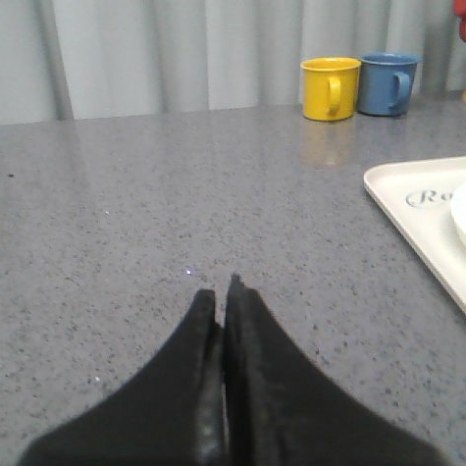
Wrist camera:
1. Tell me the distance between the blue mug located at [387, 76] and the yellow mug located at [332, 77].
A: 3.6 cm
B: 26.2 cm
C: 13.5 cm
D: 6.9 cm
D: 6.9 cm
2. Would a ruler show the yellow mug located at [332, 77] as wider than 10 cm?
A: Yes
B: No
B: No
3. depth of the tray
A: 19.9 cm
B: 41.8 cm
B: 41.8 cm
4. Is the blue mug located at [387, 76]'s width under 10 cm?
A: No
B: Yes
B: Yes
